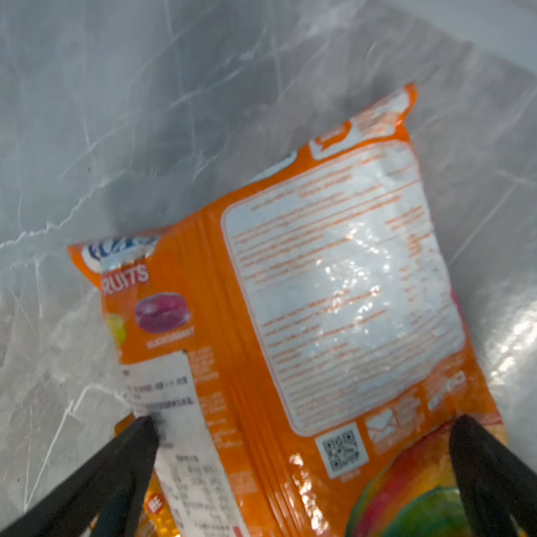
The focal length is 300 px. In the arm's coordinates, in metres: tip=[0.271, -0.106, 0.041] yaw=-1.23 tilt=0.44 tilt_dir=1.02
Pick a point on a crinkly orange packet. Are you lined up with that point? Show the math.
Crinkly orange packet: at (301, 303)
Where the gripper would land: (298, 431)
Offset right in the image ~ 0.004 m
Offset up in the image ~ 0.041 m
Image right, in the arm's axes = (cos(yaw), sin(yaw)) = (cos(-1.23), sin(-1.23)) = (0.334, -0.942)
Image up, in the arm's axes = (-sin(yaw), cos(yaw)) = (0.942, 0.334)
Move = offset right * image right + offset up * image up = 0.004 * (0.334, -0.942) + 0.041 * (0.942, 0.334) = (0.040, 0.010) m
New position = tip + move = (0.271, -0.106) + (0.040, 0.010) = (0.311, -0.096) m
Distance to move = sqrt(0.040**2 + 0.010**2) = 0.041 m
Lined up (within 0.02 m)? 0.041 >= 0.02, so no
